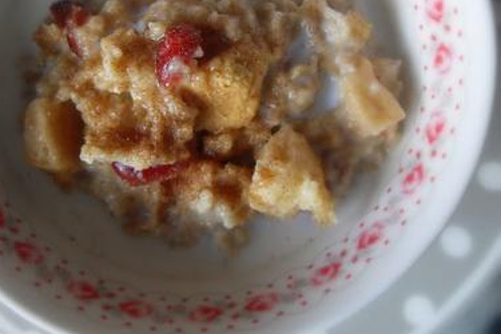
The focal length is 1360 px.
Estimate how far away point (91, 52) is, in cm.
32.6
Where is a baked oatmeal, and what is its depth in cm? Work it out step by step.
Location: (211, 87)
Edges: (38, 87), (398, 87)
Apparent size = 398 - 38 = 360 px
Physical size ~ 8.5 cm
Depth = focal length * physical size / apparent size = 1360 * 8.5 / 360 = 32.1 cm
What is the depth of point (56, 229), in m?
0.332
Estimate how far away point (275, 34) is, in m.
0.319
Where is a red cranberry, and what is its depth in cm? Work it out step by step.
Location: (177, 52)
Edges: (160, 84), (193, 26)
Apparent size = sqrt((193 - 160)**2 + (84 - 26)**2) = 67 px
Physical size ~ 1.5 cm
Depth = focal length * physical size / apparent size = 1360 * 1.5 / 67 = 30.4 cm
